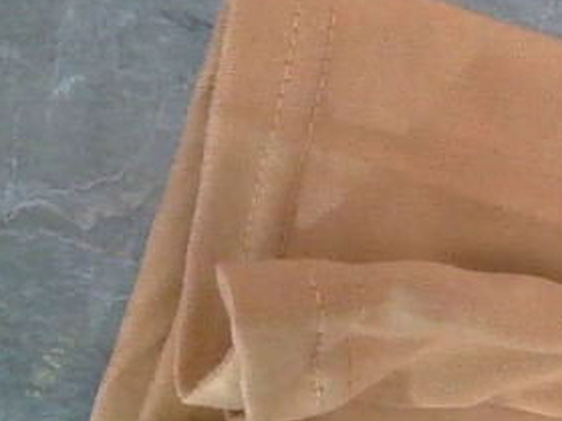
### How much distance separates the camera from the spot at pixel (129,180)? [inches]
6.0 in

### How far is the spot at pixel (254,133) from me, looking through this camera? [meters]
0.141 m

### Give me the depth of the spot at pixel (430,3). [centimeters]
14.0 cm

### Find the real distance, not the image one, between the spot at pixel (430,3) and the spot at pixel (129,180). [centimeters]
6.4 cm

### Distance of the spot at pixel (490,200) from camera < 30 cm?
Yes

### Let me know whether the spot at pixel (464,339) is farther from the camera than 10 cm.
Yes

